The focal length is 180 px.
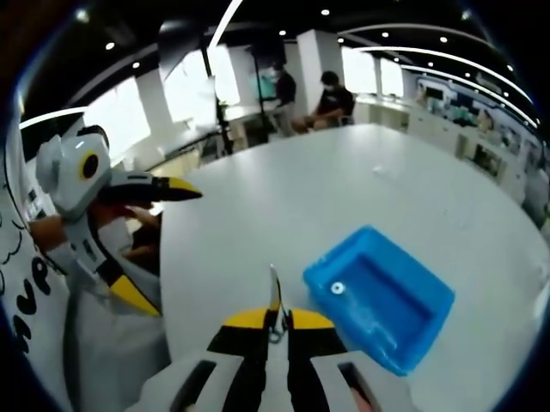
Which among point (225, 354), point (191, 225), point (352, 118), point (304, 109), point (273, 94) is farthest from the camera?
point (304, 109)

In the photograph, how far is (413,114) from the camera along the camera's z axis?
61.86 inches

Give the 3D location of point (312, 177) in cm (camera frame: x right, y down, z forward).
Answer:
(9.3, -11.1, 46.8)

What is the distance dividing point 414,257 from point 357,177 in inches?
10.58

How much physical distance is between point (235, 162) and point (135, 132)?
3805 millimetres

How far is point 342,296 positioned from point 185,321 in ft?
0.758

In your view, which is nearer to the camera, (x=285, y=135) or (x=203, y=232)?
(x=203, y=232)

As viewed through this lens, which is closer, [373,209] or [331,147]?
[373,209]

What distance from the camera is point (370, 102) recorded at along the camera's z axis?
2185 mm

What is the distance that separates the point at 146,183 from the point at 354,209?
1.178ft

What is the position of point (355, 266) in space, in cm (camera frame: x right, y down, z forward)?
(11.7, 7.2, 25.0)

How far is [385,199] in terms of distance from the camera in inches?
14.15

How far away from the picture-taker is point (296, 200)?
401 millimetres

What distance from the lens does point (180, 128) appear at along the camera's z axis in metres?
2.985

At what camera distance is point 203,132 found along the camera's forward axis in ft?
2.295

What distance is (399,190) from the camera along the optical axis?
0.378m

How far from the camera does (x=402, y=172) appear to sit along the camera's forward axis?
43.8 centimetres
